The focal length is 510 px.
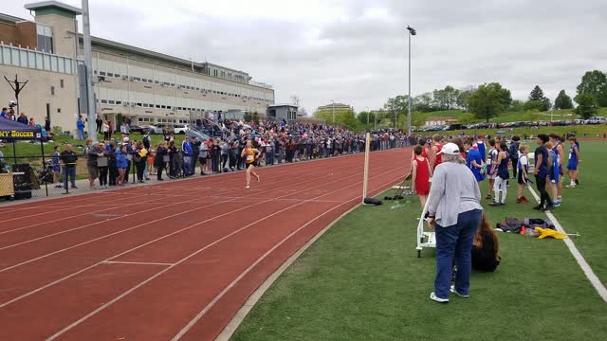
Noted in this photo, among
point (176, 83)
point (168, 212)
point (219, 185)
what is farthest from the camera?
point (176, 83)

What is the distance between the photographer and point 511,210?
1173 cm

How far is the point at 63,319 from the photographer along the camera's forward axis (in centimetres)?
532

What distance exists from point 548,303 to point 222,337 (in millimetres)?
3398

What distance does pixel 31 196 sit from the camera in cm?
1609

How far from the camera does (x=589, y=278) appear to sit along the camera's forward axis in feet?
20.4

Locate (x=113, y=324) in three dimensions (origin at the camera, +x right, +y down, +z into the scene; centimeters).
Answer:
(-192, 156, 516)

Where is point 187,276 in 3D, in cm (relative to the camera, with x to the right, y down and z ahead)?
(-156, 142, 686)

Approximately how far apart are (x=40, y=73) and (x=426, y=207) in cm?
4733

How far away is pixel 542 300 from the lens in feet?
18.0

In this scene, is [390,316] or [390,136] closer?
[390,316]

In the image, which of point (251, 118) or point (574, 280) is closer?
point (574, 280)

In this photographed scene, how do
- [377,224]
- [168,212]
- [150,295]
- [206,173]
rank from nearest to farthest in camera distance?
1. [150,295]
2. [377,224]
3. [168,212]
4. [206,173]

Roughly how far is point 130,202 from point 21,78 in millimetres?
35854

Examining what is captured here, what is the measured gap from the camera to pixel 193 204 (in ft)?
45.5

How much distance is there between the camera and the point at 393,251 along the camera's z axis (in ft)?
25.8

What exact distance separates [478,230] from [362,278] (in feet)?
5.21

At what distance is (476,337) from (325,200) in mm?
10045

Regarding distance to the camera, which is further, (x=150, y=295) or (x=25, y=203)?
(x=25, y=203)

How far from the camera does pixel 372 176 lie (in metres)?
22.5

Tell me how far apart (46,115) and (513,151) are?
41.2 meters

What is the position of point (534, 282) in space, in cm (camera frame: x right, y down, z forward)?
(276, 134, 611)

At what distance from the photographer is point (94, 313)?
18.0 feet
